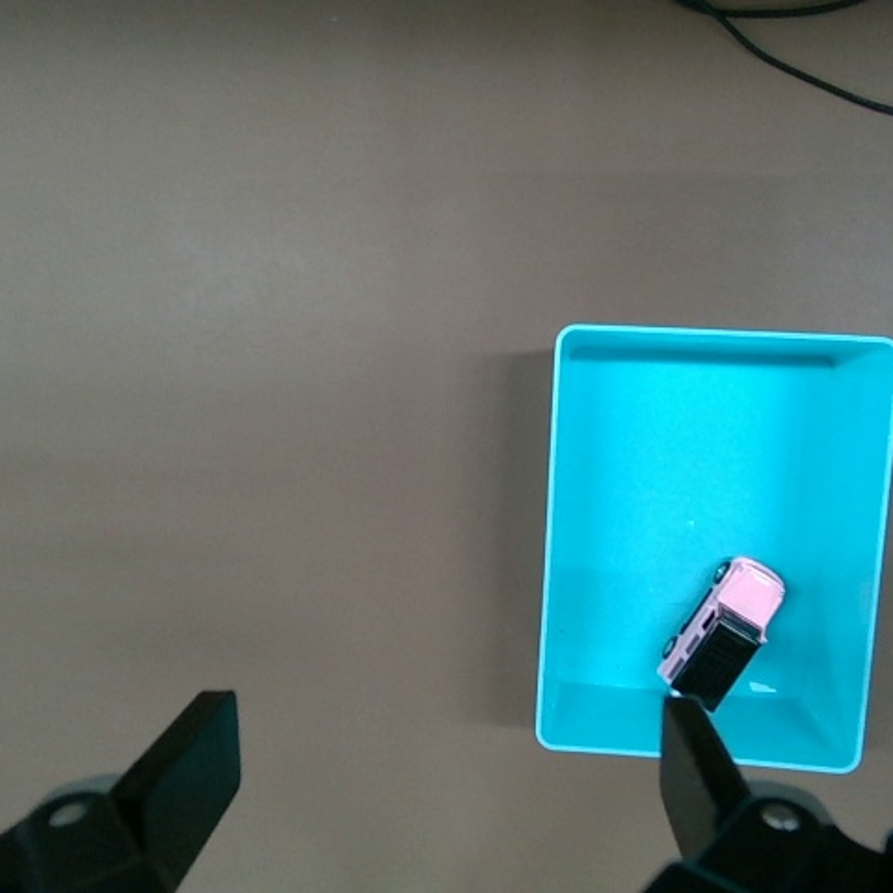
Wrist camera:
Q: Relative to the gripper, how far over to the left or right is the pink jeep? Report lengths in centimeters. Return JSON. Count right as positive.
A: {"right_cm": 18}
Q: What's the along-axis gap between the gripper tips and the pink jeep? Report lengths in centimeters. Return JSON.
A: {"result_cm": 39}
